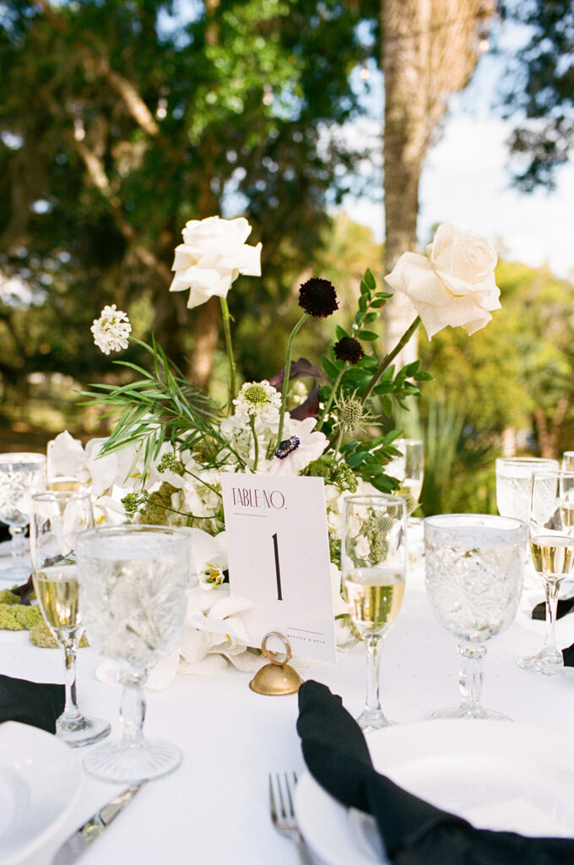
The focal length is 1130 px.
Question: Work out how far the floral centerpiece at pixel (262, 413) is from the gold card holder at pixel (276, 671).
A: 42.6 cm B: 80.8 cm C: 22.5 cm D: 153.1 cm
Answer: C: 22.5 cm

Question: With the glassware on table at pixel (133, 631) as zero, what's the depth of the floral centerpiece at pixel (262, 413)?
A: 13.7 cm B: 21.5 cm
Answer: B: 21.5 cm

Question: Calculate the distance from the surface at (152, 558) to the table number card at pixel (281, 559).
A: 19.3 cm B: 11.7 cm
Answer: A: 19.3 cm

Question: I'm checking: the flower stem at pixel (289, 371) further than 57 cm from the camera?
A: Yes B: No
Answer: A: Yes

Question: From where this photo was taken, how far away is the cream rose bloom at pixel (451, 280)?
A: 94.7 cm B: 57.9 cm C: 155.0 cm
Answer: A: 94.7 cm

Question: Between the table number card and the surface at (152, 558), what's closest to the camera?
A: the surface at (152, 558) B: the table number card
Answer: A: the surface at (152, 558)

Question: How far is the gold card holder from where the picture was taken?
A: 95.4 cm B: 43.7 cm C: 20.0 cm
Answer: A: 95.4 cm

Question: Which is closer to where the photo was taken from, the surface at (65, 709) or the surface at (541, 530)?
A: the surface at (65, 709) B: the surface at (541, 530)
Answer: A: the surface at (65, 709)

